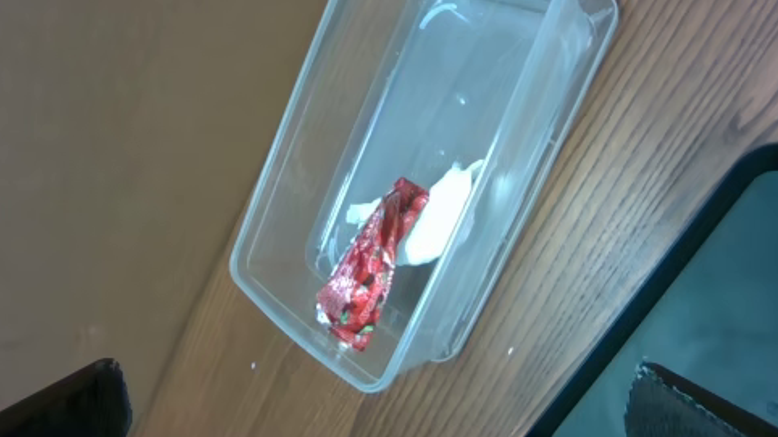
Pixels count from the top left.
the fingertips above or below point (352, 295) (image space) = below
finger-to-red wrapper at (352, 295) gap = 0.318 m
